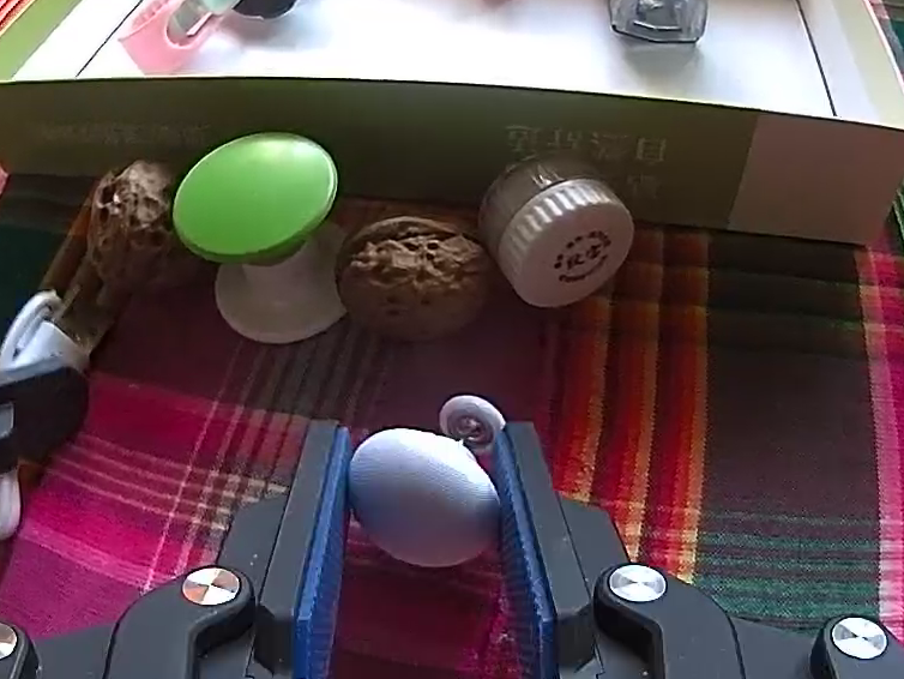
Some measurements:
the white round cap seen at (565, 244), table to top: 0.03 m
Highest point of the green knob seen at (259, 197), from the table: 0.03 m
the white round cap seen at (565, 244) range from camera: 0.13 m
